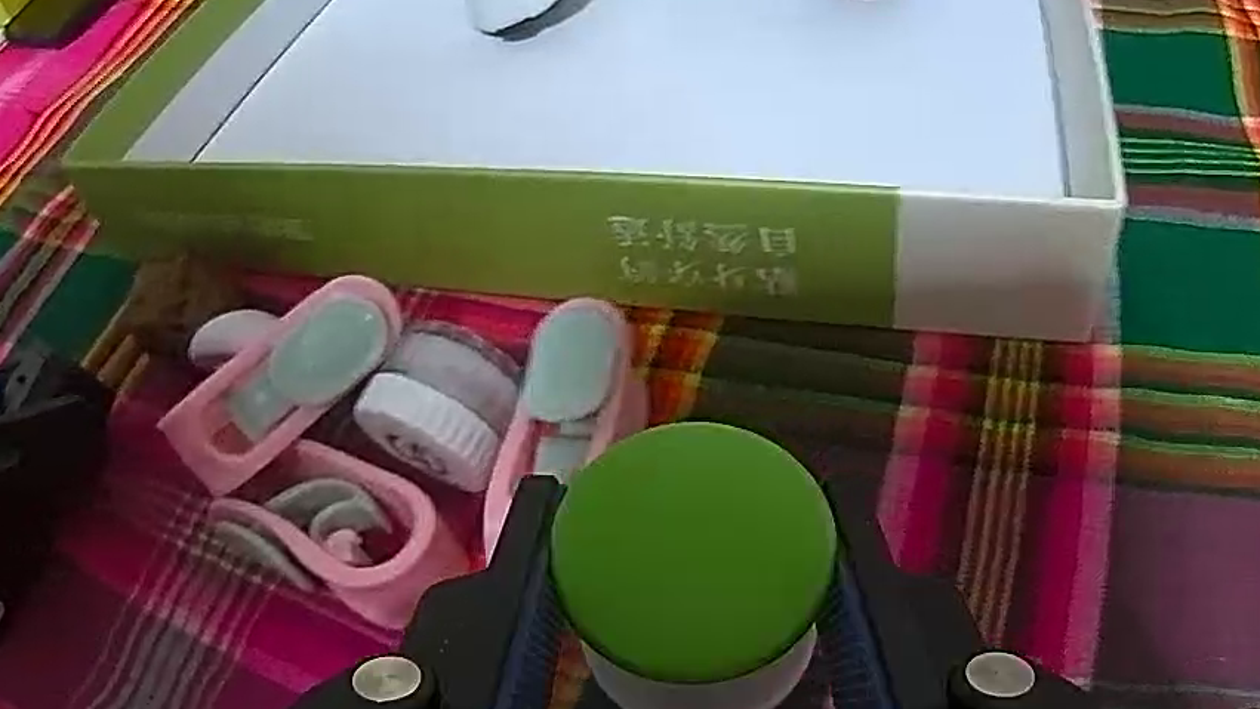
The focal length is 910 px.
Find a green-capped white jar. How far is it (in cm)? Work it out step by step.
Position in the image: (692, 572)
Opposite edges: (576, 635), (831, 511)
Size in pixels = √((831 − 576)² + (635 − 511)²) = 284 px
True size ≈ 3.3 cm
Distance = focal length × true size ÷ size in pixels = 910 × 3.3 ÷ 284 = 10.6 cm
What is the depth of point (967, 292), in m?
0.156
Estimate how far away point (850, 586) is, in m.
0.094
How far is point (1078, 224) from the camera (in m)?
0.139
